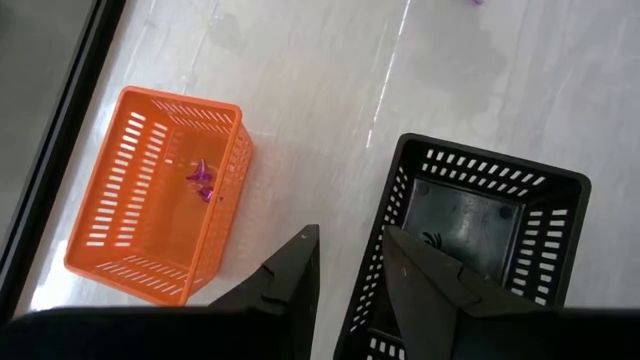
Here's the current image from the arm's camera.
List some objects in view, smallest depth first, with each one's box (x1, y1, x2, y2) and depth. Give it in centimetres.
- black plastic basket: [334, 134, 591, 360], 23.7 cm
- shiny purple object: [197, 186, 213, 203], 29.3 cm
- shiny purple object: [186, 159, 213, 183], 29.6 cm
- orange plastic basket: [65, 87, 253, 305], 30.0 cm

